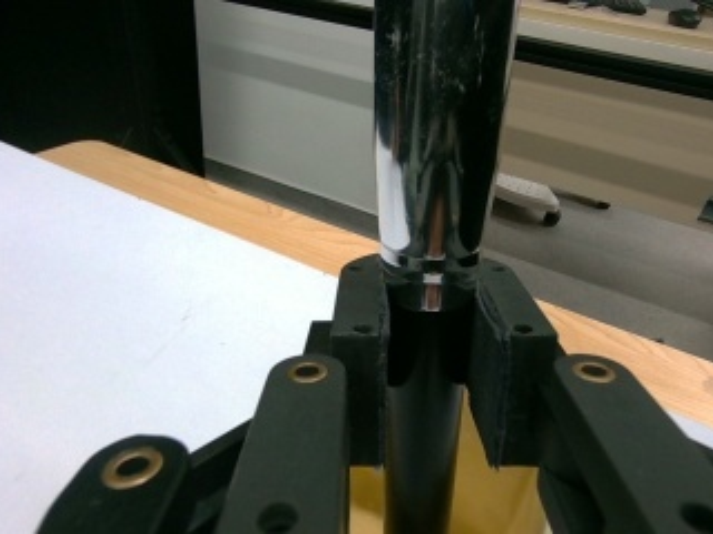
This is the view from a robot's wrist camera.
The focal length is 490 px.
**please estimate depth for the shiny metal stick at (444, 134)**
~0.073m

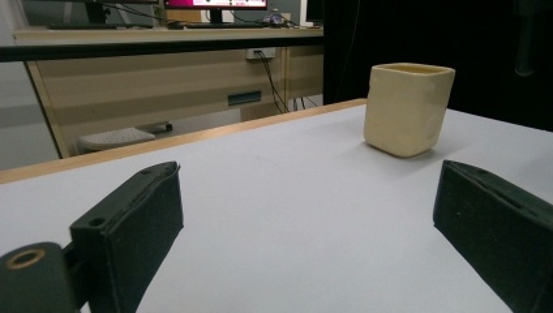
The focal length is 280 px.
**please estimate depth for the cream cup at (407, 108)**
~0.340m

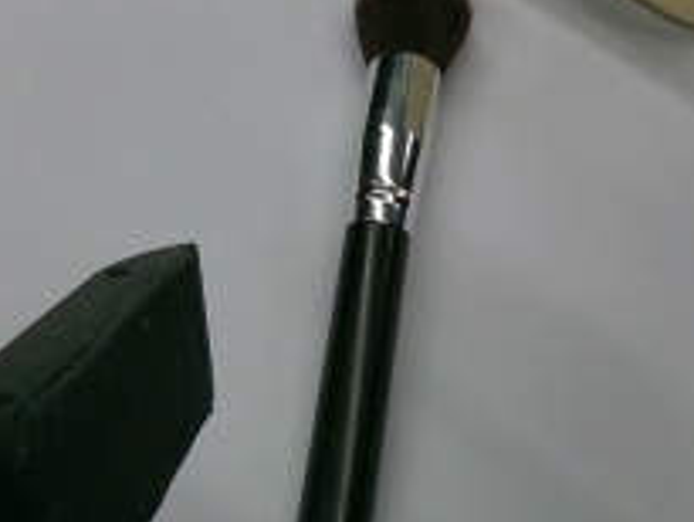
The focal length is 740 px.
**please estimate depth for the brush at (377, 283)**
~0.180m

